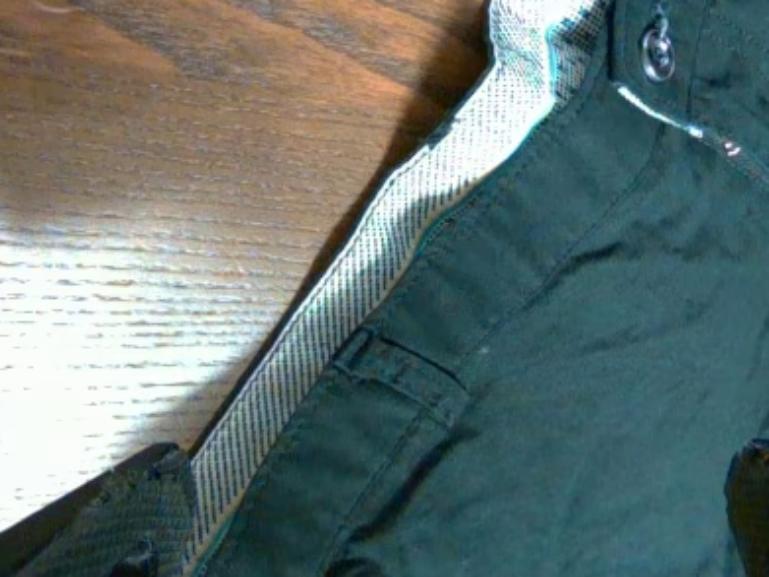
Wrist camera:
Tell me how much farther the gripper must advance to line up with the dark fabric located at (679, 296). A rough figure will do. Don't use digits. one hundred twenty-eight millimetres
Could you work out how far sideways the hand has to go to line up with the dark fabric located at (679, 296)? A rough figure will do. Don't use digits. seventy-eight millimetres to the right
